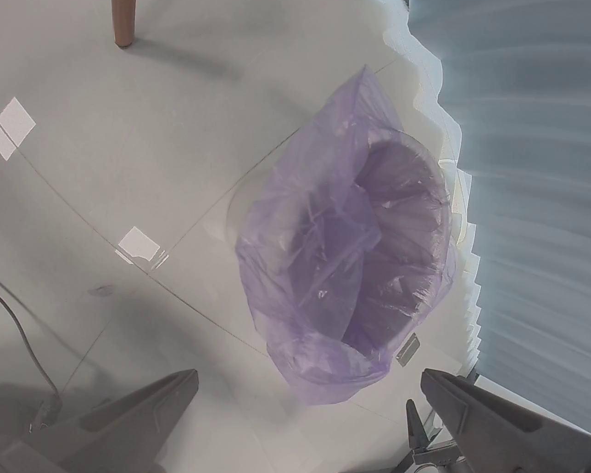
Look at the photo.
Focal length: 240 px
How much farther from the viewer is the surface at x=252, y=197 than the surface at x=370, y=286?

113 millimetres

Is the surface at x=398, y=444 or is the surface at x=204, y=244 the farther one from the camera?

the surface at x=398, y=444

closer one? the surface at x=215, y=453 / the surface at x=175, y=70

the surface at x=175, y=70

Find the depth of the surface at x=372, y=320.

249 millimetres

